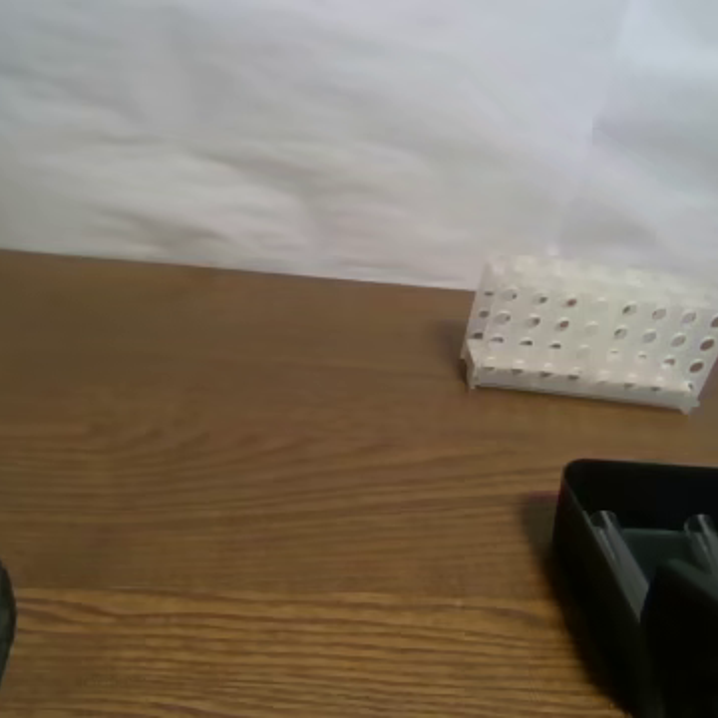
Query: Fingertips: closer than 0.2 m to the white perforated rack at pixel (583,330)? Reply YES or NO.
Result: NO
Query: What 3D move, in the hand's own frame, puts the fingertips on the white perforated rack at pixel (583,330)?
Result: right 0.180 m, then down 0.116 m, then forward 0.369 m
